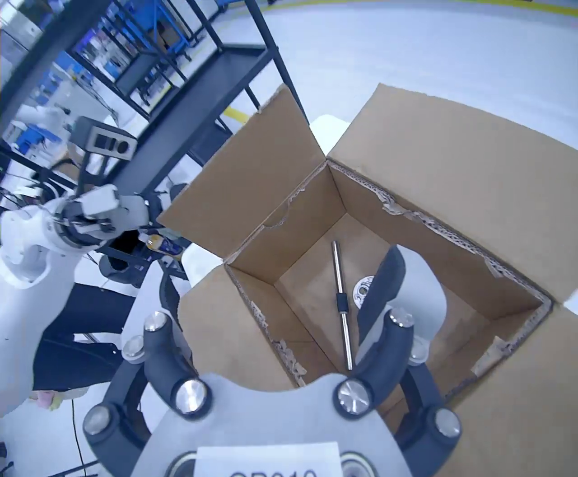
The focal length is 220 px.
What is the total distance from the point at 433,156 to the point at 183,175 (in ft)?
5.578

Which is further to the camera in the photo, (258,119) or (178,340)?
(258,119)

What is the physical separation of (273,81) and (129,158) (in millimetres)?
1704

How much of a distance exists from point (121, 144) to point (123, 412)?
0.313 m

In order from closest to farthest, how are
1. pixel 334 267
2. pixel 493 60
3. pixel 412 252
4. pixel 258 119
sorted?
pixel 412 252 < pixel 258 119 < pixel 334 267 < pixel 493 60

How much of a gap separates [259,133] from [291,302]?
30.8 centimetres

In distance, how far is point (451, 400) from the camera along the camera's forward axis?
18.2cm

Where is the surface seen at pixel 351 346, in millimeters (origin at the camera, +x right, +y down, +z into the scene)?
(106, 174, 356)

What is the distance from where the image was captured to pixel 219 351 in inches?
11.14

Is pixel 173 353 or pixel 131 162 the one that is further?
pixel 131 162

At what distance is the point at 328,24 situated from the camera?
5.233ft

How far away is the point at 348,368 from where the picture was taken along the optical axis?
1.128ft

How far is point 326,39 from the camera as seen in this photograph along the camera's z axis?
153.5 cm

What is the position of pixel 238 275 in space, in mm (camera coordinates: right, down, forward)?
(-77, 59, 348)

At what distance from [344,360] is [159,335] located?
0.353 metres

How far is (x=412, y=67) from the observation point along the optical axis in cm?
115.8

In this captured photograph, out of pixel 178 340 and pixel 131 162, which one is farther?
pixel 131 162

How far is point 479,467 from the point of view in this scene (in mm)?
146

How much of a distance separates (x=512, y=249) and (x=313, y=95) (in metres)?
1.517

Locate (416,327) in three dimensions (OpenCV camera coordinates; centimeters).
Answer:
(4.6, 3.1, 7.7)

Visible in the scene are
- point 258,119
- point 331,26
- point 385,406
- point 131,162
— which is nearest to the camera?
point 258,119

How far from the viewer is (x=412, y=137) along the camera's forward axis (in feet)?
0.840

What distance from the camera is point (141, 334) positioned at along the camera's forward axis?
0.076m
